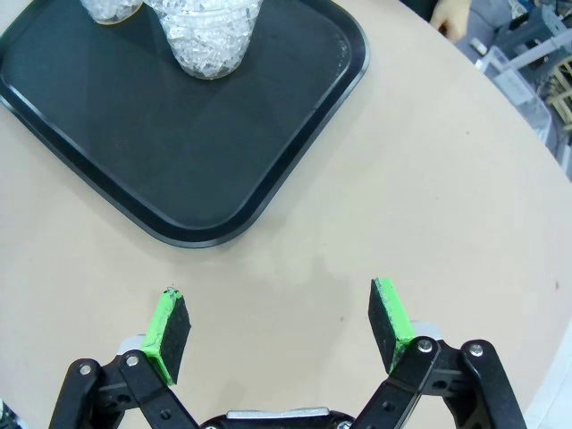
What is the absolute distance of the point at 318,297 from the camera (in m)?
0.250

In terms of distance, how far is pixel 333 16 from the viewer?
27.8 centimetres

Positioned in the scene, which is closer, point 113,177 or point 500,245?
point 113,177

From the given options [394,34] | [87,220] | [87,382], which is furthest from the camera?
[394,34]

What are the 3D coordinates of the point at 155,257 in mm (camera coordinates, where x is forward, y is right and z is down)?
(236, -105, 29)

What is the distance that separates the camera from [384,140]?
279 mm

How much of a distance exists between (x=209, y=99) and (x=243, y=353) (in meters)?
0.208

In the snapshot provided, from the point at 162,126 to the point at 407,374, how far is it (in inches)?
9.78

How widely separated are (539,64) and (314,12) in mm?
1633

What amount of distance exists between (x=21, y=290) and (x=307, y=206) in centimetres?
26.8

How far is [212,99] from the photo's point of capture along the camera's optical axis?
0.840 ft

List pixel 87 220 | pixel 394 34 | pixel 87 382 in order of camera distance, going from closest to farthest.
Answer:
pixel 87 382 < pixel 87 220 < pixel 394 34

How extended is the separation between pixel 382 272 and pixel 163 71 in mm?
260

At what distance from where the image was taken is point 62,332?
0.701 ft

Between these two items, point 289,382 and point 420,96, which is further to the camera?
point 420,96

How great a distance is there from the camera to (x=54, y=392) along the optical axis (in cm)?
20.2

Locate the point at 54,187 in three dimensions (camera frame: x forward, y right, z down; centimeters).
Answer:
(23.0, -20.6, -2.9)

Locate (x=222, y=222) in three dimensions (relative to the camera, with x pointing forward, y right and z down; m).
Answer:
(0.245, -0.052, 0.001)

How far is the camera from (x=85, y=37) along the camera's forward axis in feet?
0.811

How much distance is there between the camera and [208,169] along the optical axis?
24.8 centimetres

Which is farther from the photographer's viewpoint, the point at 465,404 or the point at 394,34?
the point at 394,34

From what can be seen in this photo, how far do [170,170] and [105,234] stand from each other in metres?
0.075

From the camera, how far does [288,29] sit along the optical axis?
279 millimetres
